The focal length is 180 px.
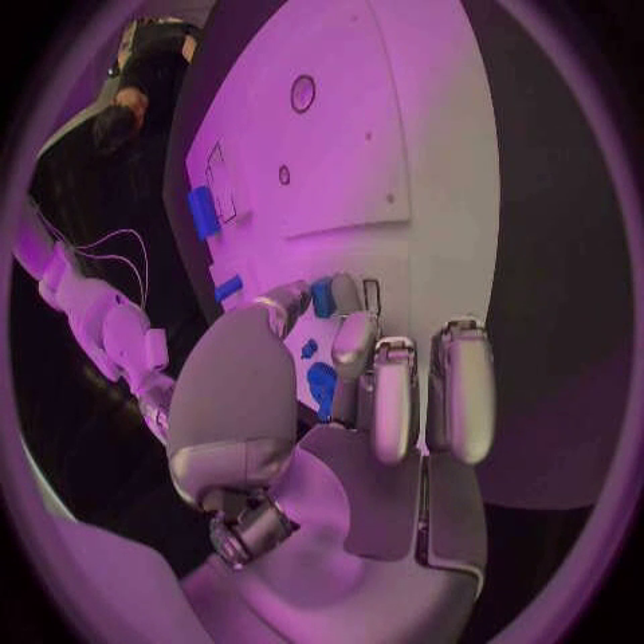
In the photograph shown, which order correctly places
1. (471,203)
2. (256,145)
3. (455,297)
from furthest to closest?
(256,145) > (455,297) > (471,203)

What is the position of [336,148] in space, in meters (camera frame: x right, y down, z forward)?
(0.006, -0.086, 0.092)

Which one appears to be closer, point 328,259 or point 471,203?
point 471,203

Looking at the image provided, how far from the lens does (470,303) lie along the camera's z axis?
87 mm

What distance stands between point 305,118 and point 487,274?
13.6cm

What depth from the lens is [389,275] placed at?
112mm

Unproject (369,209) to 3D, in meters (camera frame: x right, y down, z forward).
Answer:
(0.026, -0.054, 0.099)

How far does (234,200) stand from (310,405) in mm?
261

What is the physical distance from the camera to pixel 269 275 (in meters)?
0.196

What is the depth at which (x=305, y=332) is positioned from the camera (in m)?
0.204

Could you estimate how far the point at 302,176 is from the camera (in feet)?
0.376

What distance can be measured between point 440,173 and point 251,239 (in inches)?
7.41

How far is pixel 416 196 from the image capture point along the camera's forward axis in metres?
0.082

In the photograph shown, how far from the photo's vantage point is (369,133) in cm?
7.8

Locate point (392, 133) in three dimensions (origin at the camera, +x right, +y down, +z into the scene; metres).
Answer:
(0.035, -0.079, 0.071)

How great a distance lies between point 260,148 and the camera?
4.93 inches

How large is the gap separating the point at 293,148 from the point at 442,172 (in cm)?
10.0

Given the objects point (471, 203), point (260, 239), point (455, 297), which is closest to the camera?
point (471, 203)

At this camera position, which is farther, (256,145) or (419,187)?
(256,145)

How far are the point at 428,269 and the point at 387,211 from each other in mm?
36

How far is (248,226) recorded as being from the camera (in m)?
0.182

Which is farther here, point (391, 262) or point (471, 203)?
point (391, 262)

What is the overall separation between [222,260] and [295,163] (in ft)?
0.689
